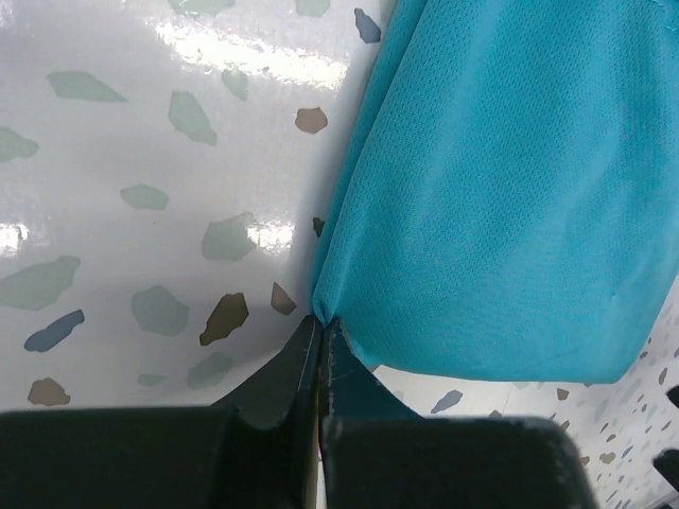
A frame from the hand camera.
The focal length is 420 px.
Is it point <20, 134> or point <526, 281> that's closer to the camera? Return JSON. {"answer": "point <20, 134>"}
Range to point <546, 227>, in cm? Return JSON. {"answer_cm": 16.7}
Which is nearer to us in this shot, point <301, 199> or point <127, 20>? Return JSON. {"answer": "point <127, 20>"}
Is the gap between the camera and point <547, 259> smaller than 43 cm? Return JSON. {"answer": true}
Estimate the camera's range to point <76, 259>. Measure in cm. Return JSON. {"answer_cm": 10.8}
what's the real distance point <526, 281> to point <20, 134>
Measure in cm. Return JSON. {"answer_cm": 17.4}
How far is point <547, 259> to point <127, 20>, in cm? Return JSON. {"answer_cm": 16.8}
